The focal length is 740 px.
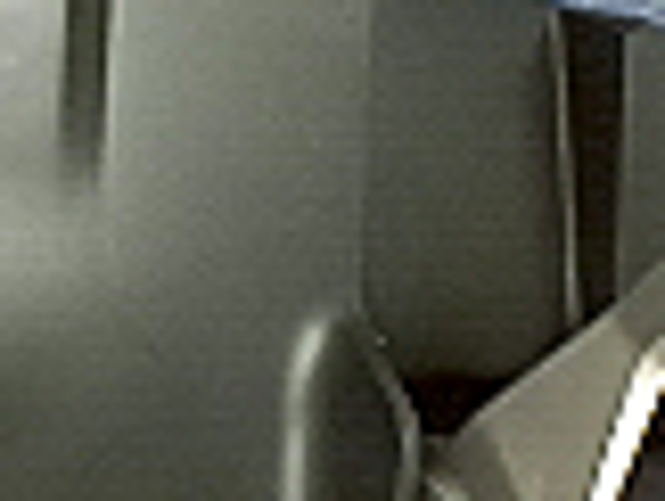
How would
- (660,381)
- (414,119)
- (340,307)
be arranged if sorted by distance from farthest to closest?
(414,119) > (340,307) > (660,381)

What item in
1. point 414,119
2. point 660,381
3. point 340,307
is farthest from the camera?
point 414,119

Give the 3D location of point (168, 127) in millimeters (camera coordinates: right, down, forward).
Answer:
(-65, -49, 301)

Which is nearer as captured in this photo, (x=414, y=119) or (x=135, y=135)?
(x=135, y=135)

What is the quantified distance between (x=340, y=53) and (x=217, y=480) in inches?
7.89

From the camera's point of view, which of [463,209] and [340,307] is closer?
[340,307]

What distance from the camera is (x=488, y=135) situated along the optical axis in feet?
1.483

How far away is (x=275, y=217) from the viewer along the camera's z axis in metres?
0.325

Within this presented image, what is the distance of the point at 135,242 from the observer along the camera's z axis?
0.955 feet

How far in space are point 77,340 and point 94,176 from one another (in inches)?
2.45

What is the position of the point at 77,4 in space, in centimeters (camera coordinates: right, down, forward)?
(-9.3, -9.0, 28.0)

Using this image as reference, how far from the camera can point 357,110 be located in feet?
1.161

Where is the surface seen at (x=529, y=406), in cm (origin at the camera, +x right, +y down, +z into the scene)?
(7.9, 6.3, 28.9)

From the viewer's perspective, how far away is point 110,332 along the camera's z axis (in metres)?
0.284

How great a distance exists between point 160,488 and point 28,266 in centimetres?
10.0

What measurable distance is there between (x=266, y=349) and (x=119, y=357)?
0.063m

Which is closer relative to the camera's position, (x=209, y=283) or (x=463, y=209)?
(x=209, y=283)

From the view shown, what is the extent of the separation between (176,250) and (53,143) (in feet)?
0.198

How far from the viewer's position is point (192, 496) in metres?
0.299

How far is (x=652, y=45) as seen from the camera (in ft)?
1.565

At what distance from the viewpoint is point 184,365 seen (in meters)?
0.299

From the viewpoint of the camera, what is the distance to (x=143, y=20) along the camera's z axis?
0.296m

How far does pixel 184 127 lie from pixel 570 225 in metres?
0.282
